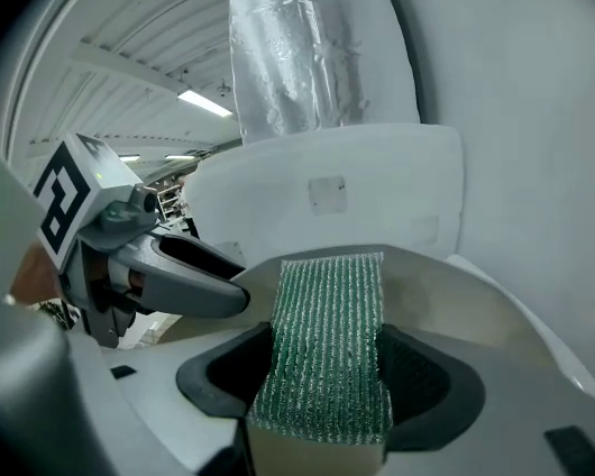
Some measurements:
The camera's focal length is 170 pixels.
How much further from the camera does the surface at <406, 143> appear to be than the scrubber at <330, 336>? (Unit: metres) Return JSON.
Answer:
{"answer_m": 0.125}
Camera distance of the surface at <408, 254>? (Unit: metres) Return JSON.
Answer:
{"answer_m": 0.141}
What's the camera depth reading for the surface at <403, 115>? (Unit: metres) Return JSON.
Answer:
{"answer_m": 0.240}
